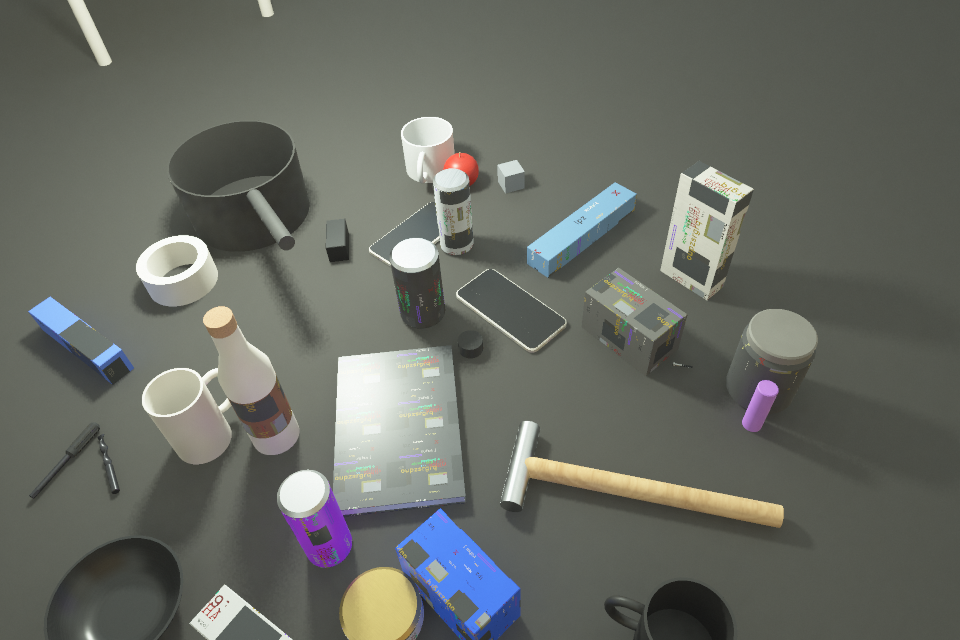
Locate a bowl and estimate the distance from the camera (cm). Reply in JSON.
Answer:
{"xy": [117, 593], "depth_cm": 77.7}

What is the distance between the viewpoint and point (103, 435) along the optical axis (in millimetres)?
910

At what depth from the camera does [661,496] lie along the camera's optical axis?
2.641ft

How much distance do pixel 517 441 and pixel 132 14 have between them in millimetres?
1517

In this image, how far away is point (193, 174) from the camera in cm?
118.1

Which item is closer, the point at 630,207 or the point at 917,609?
the point at 917,609

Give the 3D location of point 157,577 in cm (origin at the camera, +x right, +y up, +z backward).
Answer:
(-35.9, -28.7, -78.4)

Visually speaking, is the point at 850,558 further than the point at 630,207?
No

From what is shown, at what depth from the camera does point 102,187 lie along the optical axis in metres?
1.265

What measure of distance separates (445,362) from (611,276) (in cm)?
25.5

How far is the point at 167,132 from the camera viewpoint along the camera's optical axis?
4.495 ft

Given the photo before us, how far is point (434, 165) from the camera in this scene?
1.205 meters

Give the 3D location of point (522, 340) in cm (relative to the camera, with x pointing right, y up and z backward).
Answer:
(5.9, -2.9, -98.1)

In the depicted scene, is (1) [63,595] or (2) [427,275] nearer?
(1) [63,595]

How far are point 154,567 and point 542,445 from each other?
467 millimetres

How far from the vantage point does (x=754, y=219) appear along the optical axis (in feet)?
3.719

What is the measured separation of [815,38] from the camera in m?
1.493

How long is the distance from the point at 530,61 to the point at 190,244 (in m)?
0.804
